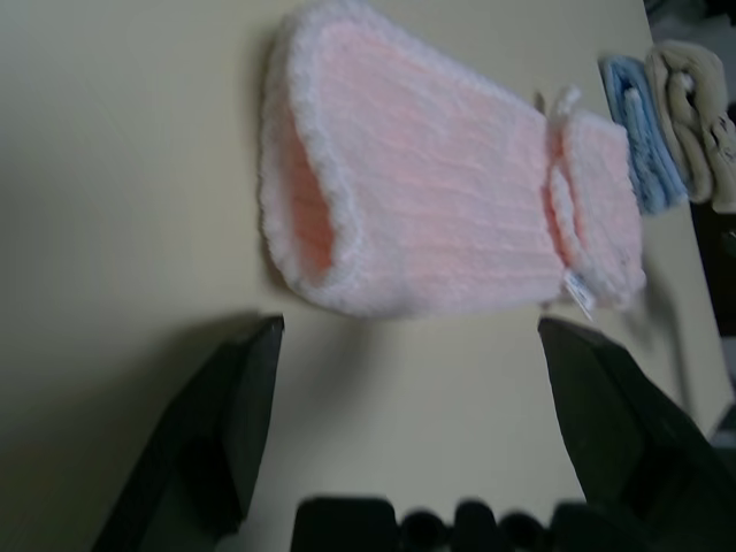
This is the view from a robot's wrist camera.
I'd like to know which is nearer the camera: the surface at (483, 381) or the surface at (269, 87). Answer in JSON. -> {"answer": "surface at (269, 87)"}
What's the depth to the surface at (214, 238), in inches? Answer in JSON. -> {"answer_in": 5.0}
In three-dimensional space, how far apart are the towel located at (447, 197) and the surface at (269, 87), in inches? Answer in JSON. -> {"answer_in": 3.4}
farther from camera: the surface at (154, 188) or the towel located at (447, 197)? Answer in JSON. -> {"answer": "towel located at (447, 197)"}
